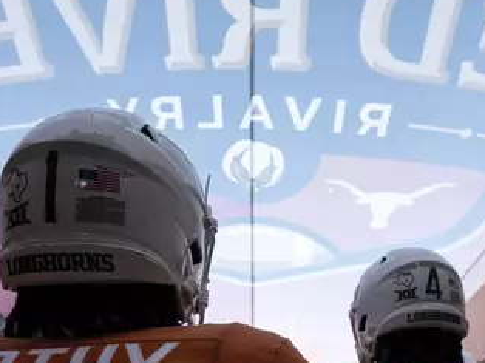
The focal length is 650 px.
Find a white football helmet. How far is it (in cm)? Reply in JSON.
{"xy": [104, 207], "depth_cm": 80.6}
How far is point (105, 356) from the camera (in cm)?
66.5
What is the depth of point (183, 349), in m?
0.670
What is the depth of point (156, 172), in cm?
86.7
